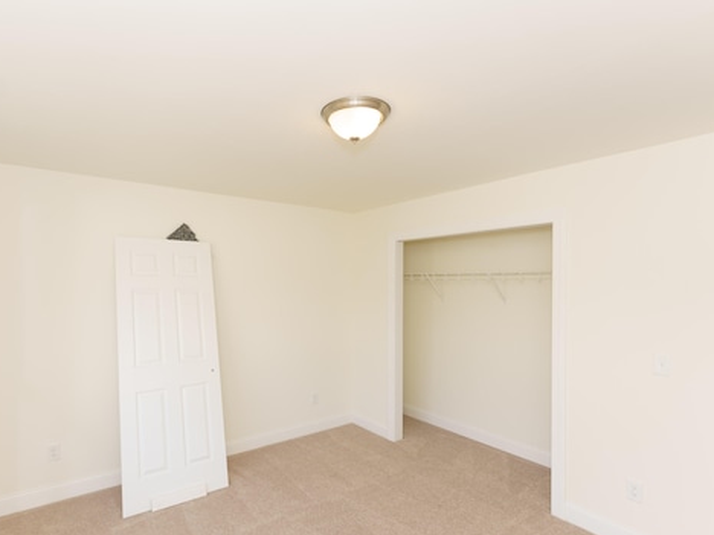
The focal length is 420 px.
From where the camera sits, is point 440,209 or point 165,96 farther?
point 440,209

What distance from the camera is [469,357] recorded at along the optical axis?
4.34 meters

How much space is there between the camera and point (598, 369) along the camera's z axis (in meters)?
2.76

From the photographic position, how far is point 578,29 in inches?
56.5

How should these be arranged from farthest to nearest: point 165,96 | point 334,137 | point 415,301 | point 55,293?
1. point 415,301
2. point 55,293
3. point 334,137
4. point 165,96

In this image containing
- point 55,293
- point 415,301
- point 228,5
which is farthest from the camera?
point 415,301

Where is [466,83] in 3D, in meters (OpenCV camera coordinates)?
(0.43, -0.74, 1.76)

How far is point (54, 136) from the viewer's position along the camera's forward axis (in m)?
2.17

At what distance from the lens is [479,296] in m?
4.28

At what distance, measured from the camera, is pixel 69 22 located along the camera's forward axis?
1245 mm

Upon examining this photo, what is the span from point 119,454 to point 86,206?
1.92m

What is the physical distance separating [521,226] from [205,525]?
3.01 metres

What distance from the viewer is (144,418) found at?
9.40 feet

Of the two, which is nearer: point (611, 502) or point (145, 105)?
point (145, 105)

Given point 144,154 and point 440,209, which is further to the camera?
point 440,209

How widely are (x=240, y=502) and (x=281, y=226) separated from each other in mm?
2437

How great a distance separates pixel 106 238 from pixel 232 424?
1.94 m

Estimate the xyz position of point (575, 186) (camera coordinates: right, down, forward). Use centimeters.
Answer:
(141, -52, 290)

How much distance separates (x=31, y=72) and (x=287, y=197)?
2387 mm

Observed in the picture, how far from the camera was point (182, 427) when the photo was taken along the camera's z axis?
3.02m

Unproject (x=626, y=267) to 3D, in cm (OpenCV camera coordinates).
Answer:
(159, 1, 266)

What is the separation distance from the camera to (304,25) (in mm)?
1334

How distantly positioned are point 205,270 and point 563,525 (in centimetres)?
315
